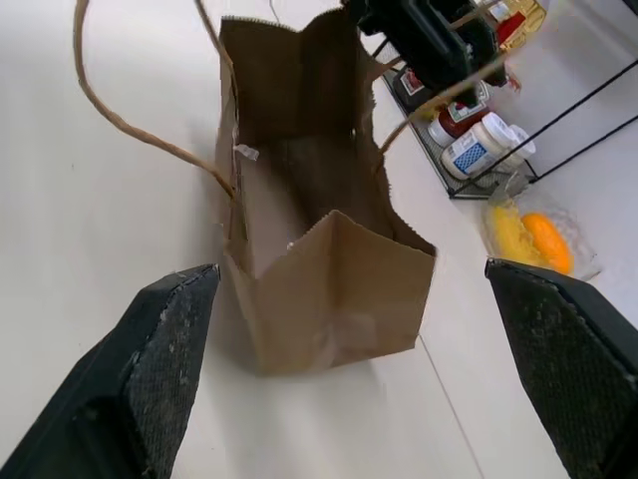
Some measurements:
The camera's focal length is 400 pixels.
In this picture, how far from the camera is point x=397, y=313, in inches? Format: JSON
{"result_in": 9.5}

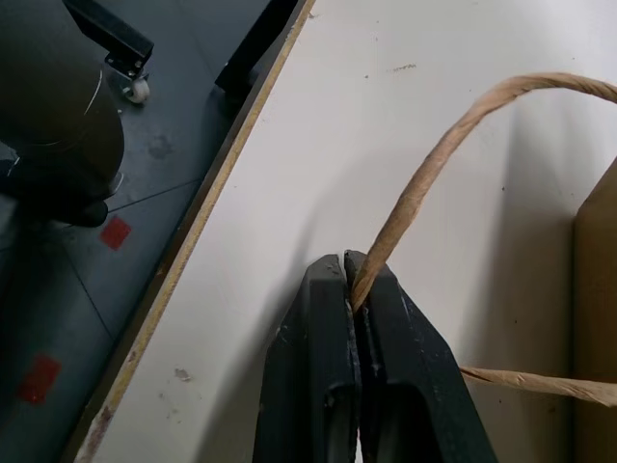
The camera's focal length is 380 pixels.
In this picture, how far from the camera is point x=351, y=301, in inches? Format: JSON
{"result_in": 2.9}

